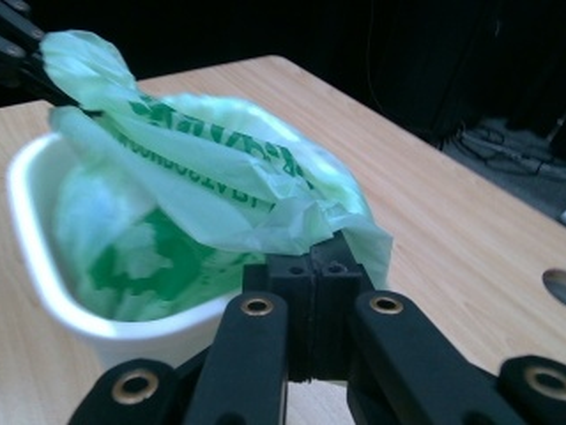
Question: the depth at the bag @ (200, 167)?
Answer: 12.9cm

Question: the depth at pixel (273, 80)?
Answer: 60.6cm

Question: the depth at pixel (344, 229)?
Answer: 10.6cm

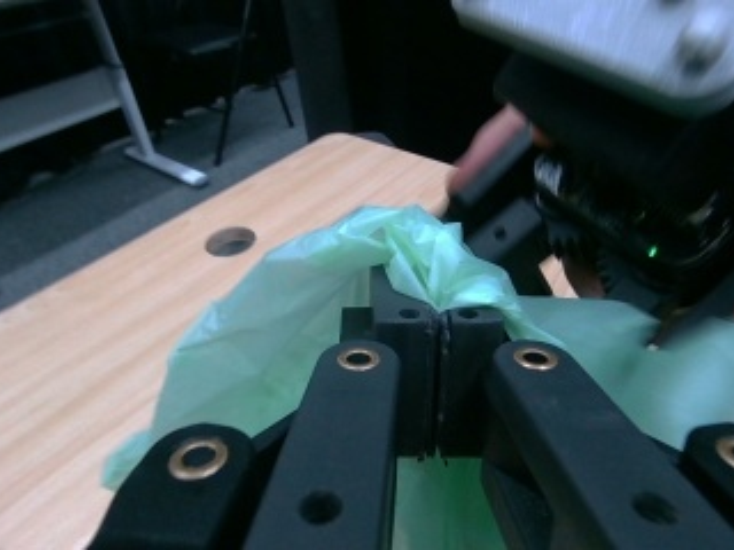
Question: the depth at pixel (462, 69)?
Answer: 128.8cm

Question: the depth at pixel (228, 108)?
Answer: 206.7cm

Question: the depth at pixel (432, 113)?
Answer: 141.6cm

